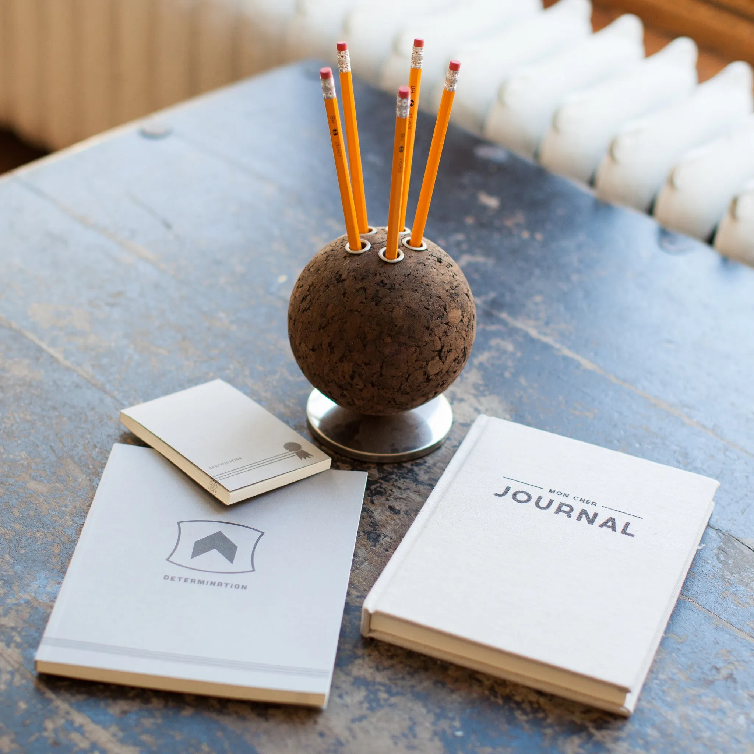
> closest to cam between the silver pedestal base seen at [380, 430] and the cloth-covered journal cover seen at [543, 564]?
The cloth-covered journal cover, by the look of it.
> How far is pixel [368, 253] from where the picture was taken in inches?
Its depth is about 31.3 inches.
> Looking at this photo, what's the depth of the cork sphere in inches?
About 30.6 inches from the camera.
